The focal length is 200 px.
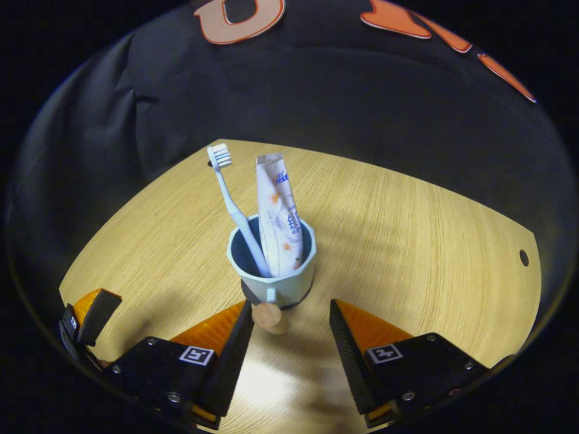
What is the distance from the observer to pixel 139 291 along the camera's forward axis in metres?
0.227

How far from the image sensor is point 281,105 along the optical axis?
0.387m

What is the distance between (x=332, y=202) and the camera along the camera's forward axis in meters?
0.360

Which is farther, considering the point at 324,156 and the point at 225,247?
the point at 324,156

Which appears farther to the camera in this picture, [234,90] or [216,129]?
[216,129]

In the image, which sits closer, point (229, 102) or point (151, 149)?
point (229, 102)

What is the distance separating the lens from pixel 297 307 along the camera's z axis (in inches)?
8.52

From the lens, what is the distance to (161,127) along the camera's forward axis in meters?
0.546

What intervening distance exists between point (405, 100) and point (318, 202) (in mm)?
296

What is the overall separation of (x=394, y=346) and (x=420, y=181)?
0.462 m

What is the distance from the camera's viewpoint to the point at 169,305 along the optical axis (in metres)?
0.215

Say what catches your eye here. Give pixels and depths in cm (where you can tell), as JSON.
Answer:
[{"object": "cup", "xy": [286, 289]}, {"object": "wooden table", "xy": [413, 241], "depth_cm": 27.5}]

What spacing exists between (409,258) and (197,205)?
16.35 inches

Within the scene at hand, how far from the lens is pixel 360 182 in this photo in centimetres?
39.8

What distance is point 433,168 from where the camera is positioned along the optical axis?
33.5 cm

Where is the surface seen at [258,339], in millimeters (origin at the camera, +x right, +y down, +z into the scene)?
(-37, 166, 186)

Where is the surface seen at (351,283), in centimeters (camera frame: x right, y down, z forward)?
(8.4, 10.1, 23.5)

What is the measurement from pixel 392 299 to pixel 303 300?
4.75 inches
